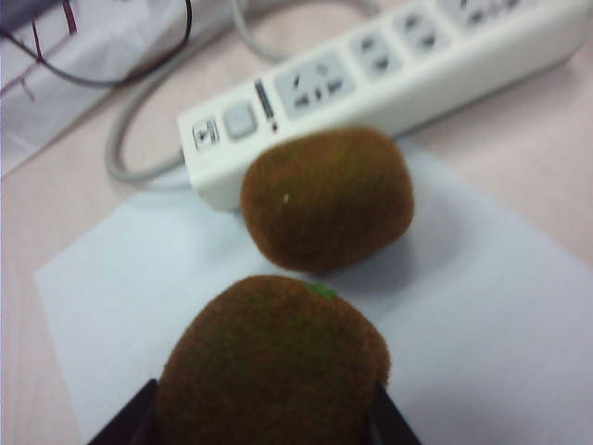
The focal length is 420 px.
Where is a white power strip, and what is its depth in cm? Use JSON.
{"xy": [431, 56], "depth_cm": 18.9}
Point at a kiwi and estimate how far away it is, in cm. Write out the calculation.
Pixel: (279, 363)
Endpoints: (169, 360), (388, 360)
Size in the image = 388 - 169 = 219 px
Actual size ≈ 4.9 cm
Distance = focal length · actual size / size in the image = 420 · 4.9 / 219 = 9.4 cm
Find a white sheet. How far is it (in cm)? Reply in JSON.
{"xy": [480, 308], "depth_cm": 16.5}
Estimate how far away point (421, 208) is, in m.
0.194
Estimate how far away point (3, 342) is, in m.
0.236
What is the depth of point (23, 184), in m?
0.302
